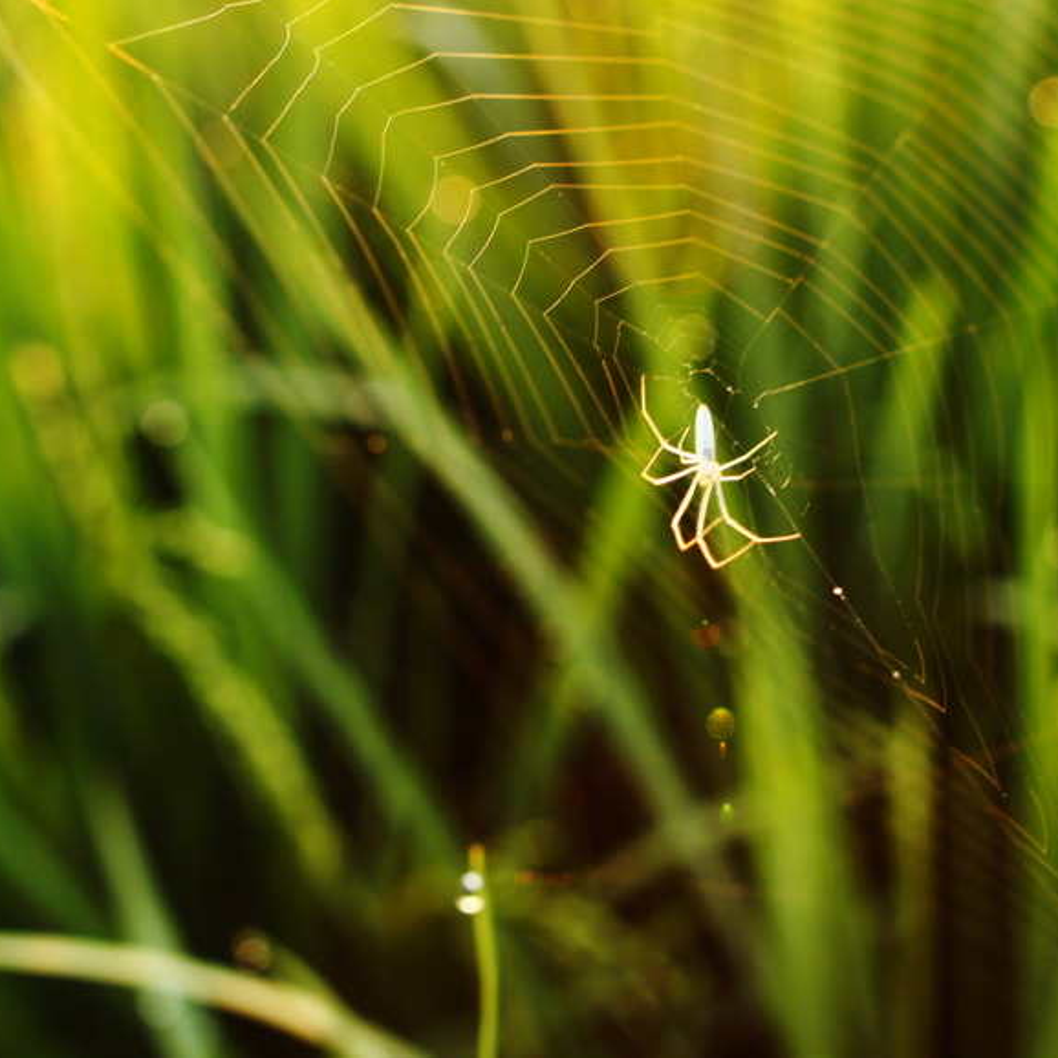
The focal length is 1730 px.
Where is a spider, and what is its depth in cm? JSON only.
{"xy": [703, 484], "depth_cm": 25.4}
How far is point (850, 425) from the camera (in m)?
0.377
